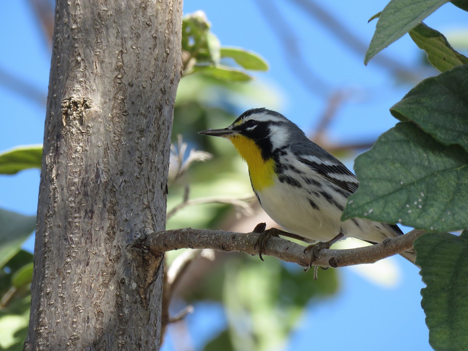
- farther from viewpoint the tree branch at column 273, row 246 vs the bird: bird
- the thin branch in background at column 174, row 280 camera range (cm): 39.4
